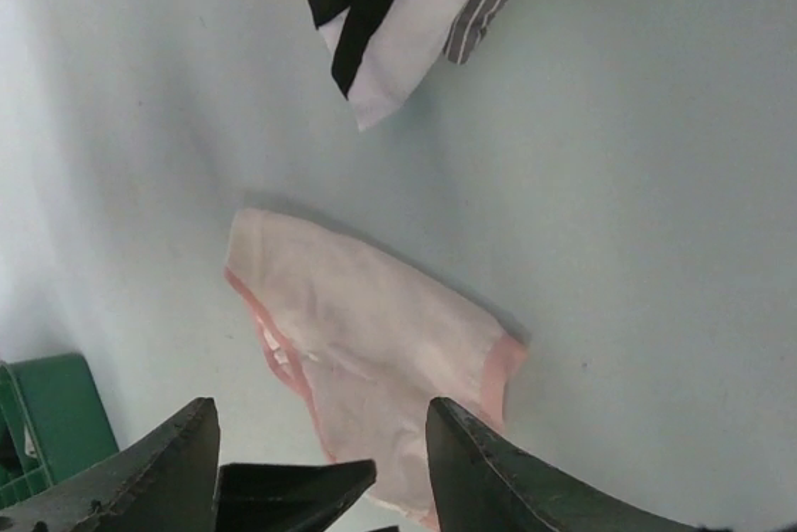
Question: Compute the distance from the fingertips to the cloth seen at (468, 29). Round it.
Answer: 9 inches

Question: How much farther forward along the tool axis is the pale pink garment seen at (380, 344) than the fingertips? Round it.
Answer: 6 inches

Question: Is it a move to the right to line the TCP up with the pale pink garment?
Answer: Yes

